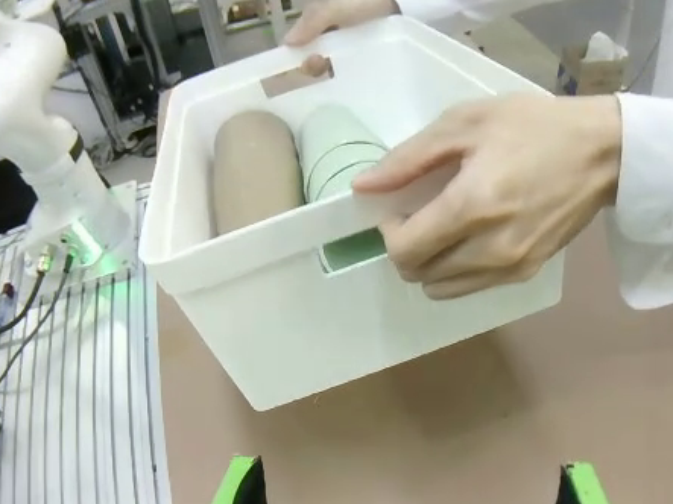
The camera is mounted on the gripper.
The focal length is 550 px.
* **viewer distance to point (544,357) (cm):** 53.4
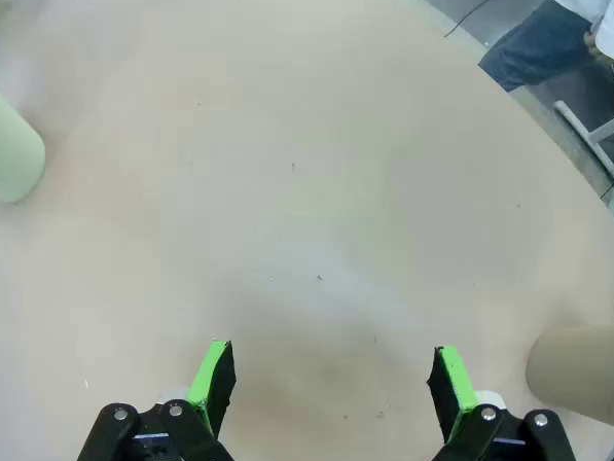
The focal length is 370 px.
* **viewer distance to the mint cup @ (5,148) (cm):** 18.8
